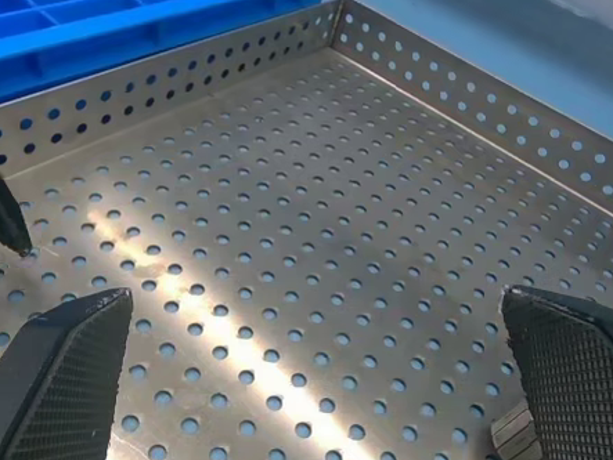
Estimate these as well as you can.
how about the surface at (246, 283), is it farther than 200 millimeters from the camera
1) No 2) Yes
2)
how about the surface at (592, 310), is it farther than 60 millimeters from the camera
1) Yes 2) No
1)
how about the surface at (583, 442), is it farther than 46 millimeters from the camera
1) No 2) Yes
2)
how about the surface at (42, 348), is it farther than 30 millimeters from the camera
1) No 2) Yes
2)
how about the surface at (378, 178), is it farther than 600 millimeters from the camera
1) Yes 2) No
2)
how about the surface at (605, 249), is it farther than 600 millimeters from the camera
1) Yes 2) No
2)
